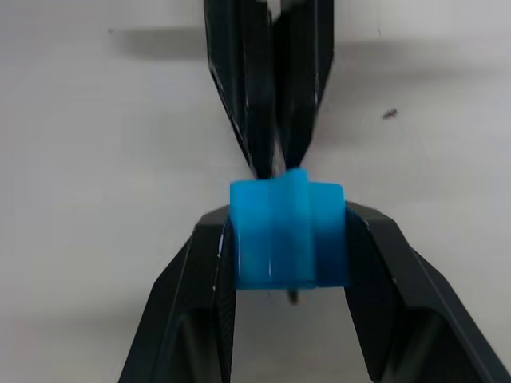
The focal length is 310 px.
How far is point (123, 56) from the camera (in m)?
0.123
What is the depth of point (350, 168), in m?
0.112
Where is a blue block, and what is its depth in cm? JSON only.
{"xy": [287, 235], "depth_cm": 7.7}
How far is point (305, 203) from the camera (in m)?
0.079
